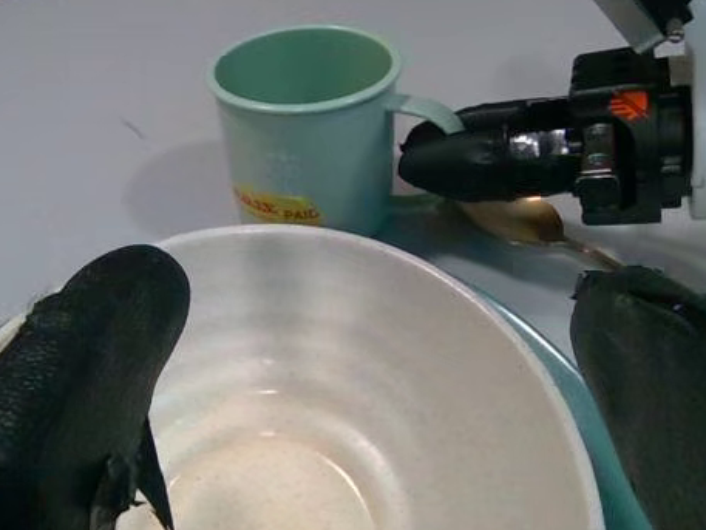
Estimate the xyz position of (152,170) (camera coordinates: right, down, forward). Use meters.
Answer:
(-0.104, -0.049, 0.320)

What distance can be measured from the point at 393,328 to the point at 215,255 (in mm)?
59

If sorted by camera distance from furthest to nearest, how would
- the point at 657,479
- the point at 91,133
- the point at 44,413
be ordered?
the point at 91,133, the point at 657,479, the point at 44,413

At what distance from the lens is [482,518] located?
6.73 inches

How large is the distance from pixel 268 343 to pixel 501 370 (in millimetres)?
78

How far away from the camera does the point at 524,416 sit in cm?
16.0

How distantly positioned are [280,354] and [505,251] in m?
0.12

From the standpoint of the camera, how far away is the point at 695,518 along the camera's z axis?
0.247ft

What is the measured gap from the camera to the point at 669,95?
0.21 m

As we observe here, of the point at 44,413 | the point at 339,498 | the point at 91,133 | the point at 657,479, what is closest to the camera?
the point at 44,413

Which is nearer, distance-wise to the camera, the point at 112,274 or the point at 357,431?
the point at 112,274

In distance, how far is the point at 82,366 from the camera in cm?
6.6

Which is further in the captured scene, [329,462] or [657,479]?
[329,462]

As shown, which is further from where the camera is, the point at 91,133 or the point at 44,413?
the point at 91,133

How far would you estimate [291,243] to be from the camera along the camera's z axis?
194mm

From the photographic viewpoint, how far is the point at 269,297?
20.3 cm

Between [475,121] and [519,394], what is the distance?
0.12 m

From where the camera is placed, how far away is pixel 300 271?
0.648 feet

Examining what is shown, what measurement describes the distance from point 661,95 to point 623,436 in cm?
16.4

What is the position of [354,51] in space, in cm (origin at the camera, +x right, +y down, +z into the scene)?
(0.1, -9.3, 27.0)

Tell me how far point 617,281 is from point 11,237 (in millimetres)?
278

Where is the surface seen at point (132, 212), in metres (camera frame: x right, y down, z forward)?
(-0.107, -0.025, 0.300)

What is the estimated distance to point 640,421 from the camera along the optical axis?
0.279 ft
